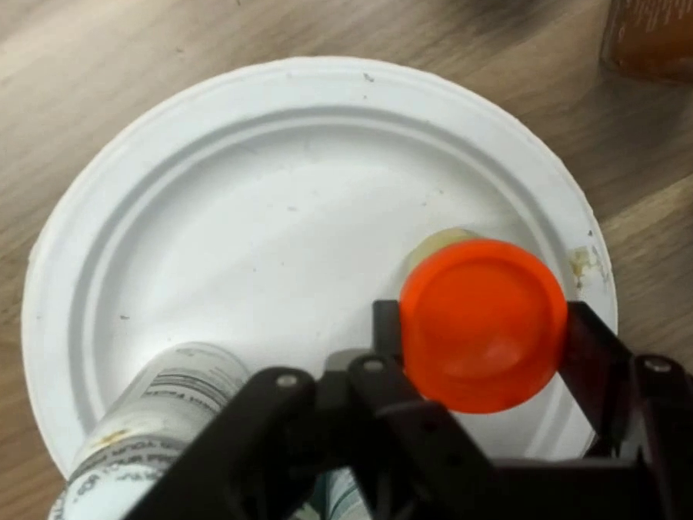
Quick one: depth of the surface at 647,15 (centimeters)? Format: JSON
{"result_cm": 17.8}

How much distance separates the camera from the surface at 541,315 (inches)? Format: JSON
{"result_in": 6.3}

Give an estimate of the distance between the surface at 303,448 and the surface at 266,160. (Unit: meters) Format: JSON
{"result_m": 0.121}

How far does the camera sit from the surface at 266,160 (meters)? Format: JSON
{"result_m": 0.208}

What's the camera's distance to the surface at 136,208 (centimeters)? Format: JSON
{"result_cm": 20.0}

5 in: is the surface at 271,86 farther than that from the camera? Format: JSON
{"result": true}

